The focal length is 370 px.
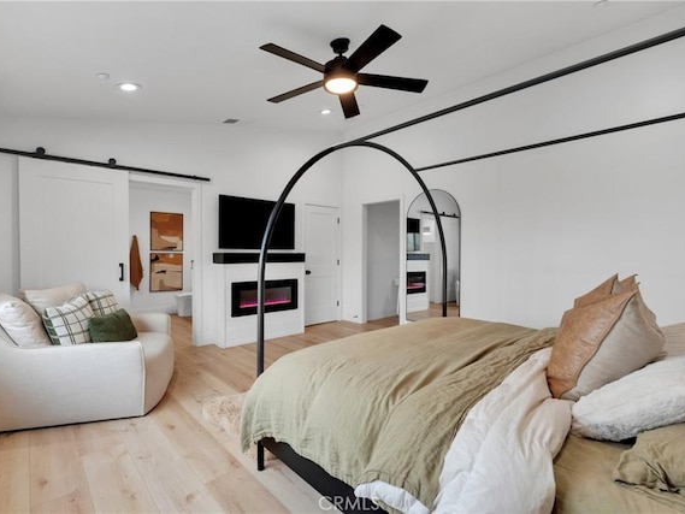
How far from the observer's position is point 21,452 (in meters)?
2.18

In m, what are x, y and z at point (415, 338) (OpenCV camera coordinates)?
(0.43, 0.48, 2.19)

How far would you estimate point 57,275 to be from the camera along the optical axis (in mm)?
3496

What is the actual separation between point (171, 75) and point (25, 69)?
37.5 inches

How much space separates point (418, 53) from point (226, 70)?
67.8 inches

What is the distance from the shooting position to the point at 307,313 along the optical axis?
5844mm

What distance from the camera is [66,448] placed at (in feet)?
7.33

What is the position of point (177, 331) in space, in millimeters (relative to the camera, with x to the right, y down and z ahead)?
(-2435, 1102, 5381)

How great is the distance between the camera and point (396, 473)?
1149mm

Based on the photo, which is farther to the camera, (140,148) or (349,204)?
(349,204)

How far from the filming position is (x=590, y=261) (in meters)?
3.56

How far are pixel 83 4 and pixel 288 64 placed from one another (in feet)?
4.88

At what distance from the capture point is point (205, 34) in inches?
96.6

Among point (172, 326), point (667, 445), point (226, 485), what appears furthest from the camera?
point (172, 326)

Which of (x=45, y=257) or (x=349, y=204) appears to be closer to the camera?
(x=45, y=257)

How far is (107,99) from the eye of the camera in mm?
3243

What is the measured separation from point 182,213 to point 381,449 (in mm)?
6651

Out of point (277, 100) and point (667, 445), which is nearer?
point (667, 445)

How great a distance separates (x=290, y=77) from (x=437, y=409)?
3.11m

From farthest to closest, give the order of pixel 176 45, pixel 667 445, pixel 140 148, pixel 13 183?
pixel 140 148, pixel 13 183, pixel 176 45, pixel 667 445

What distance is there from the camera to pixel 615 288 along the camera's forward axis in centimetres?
188

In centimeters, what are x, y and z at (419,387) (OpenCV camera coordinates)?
(30, 51, 148)

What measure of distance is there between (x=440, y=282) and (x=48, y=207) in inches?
169
